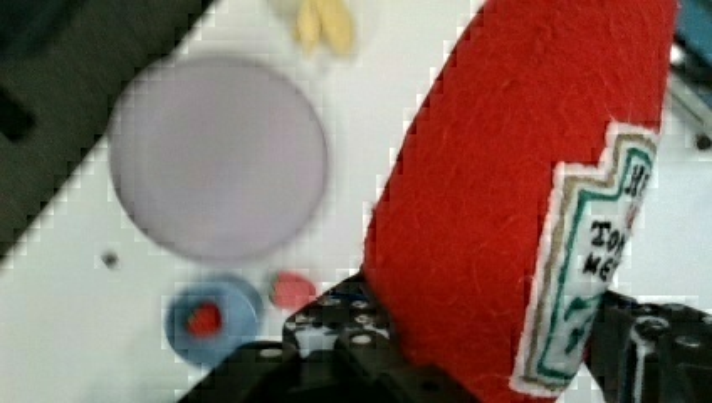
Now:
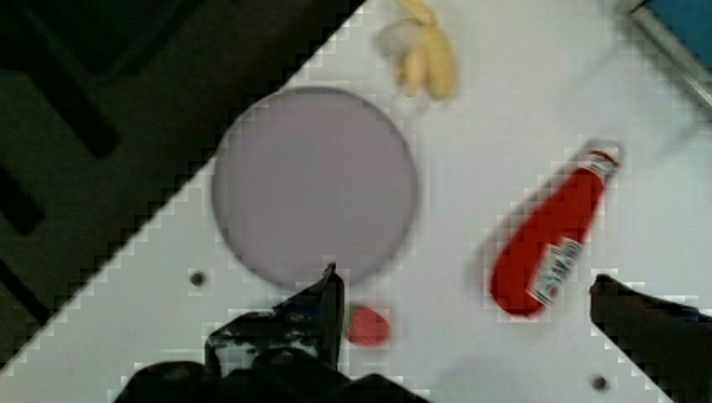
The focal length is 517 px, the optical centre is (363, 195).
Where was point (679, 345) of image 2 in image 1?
on the gripper
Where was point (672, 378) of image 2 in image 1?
on the gripper
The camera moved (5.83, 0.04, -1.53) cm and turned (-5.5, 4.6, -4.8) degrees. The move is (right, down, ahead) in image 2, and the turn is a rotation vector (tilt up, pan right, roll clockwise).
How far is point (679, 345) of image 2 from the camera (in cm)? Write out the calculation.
Same point in image 1: it moves with the camera, so can't triangulate
Estimated depth ≈ 12.3 cm
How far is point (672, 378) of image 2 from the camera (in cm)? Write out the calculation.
Same point in image 1: it moves with the camera, so can't triangulate
Estimated depth ≈ 12.6 cm
